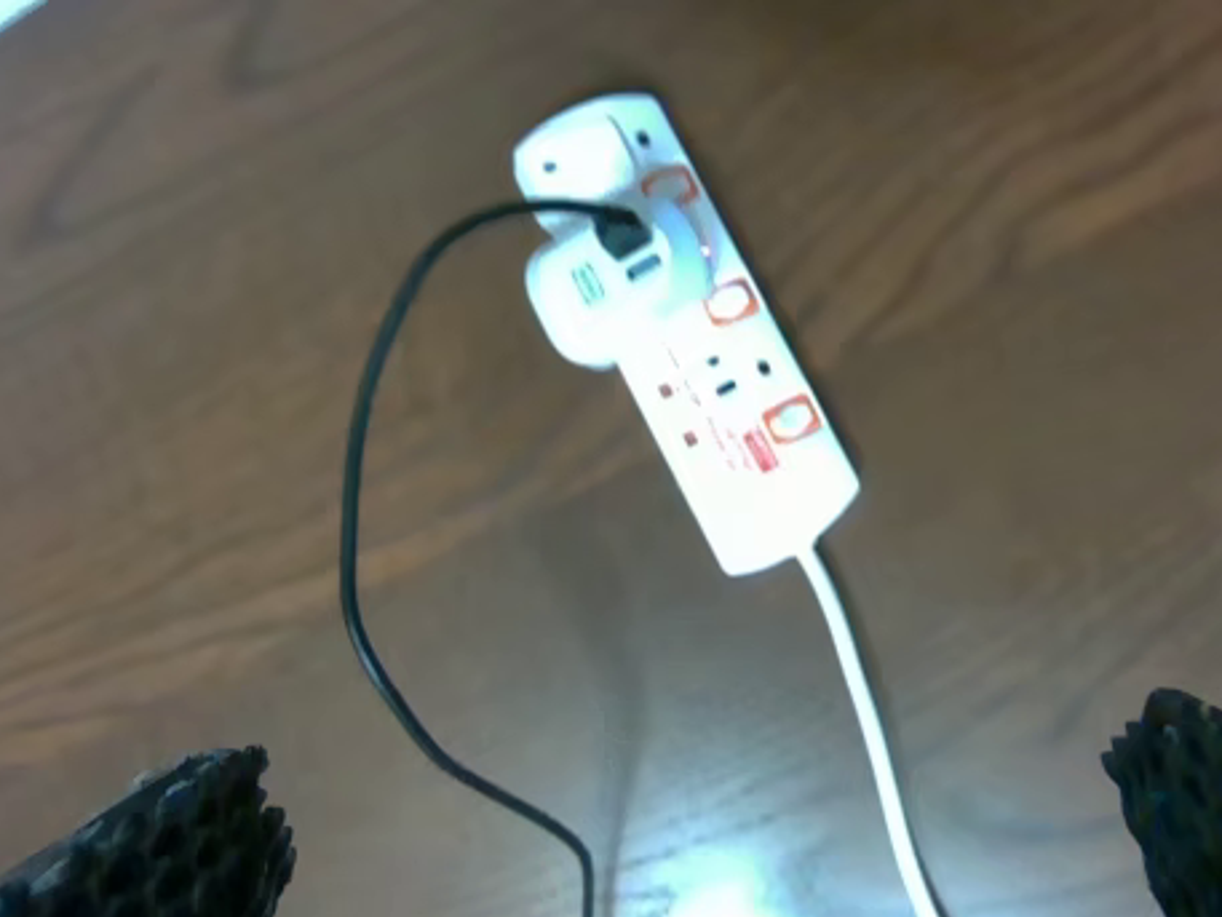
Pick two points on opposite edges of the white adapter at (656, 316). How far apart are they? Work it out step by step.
Physical span ≈ 20.6 cm
Edge pixels: (550, 121), (788, 558)
Span in the image = √((788 − 550)² + (558 − 121)²) = 498 px
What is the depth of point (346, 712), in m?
0.41
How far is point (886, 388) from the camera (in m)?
0.36
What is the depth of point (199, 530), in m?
0.42
